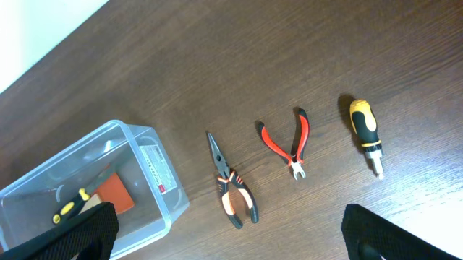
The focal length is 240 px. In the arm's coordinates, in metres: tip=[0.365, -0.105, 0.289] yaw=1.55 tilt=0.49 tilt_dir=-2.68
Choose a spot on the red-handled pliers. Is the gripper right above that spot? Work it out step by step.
Red-handled pliers: at (293, 159)
Where the gripper would land: (273, 151)
Gap right in the image ≈ 0.031 m
Gap up in the image ≈ -0.013 m
Image right, in the arm's axes = (cos(yaw), sin(yaw)) = (cos(1.55), sin(1.55)) = (0.021, 1.000)
Image up, in the arm's axes = (-sin(yaw), cos(yaw)) = (-1.000, 0.021)
Move = gap right × image right + gap up × image up = 0.031 × (0.021, 1.000) + (-0.013) × (-1.000, 0.021) = (0.014, 0.031) m
Target = tip + move = (0.365, -0.105) + (0.014, 0.031) = (0.379, -0.074) m
Length of the move = √(0.014² + 0.031²) = 0.034 m
Lined up (within 0.02 m)? 0.034 ≥ 0.02, so no
